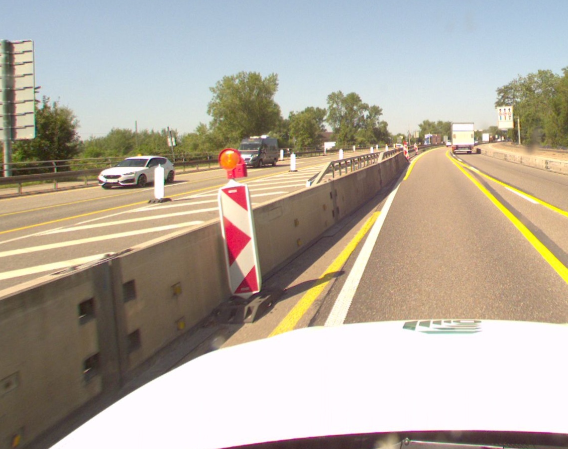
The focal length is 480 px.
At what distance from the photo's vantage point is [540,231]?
7.25 metres

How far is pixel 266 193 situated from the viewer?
67.6 feet

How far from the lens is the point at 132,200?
20.8m

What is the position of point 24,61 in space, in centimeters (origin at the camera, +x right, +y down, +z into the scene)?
(-1287, -867, 2955)

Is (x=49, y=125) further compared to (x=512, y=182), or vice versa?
(x=49, y=125)

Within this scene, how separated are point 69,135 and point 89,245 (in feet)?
85.4

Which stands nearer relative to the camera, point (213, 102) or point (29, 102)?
point (29, 102)

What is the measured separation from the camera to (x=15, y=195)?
2533 cm

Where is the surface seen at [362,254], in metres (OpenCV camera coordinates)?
(1.12, 0.42, 6.85)

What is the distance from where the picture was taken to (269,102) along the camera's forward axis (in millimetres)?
68326

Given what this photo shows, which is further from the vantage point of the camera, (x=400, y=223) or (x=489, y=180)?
(x=489, y=180)

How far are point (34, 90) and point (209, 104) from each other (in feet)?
130

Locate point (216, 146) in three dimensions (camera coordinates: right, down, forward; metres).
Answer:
(-7.83, -10.06, 66.97)

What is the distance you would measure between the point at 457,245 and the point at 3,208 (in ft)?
57.2

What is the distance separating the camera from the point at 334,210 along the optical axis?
9.29 m

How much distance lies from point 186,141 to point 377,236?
61256mm

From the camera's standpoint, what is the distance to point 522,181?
15744 millimetres

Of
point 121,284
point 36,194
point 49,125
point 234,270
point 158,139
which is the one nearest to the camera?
point 121,284

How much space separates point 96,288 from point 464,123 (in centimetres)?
4780

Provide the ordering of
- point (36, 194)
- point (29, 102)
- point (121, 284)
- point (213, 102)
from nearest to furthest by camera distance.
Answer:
point (121, 284), point (36, 194), point (29, 102), point (213, 102)

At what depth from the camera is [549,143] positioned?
6340 cm

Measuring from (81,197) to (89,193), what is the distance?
194cm

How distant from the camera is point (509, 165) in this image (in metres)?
26.6
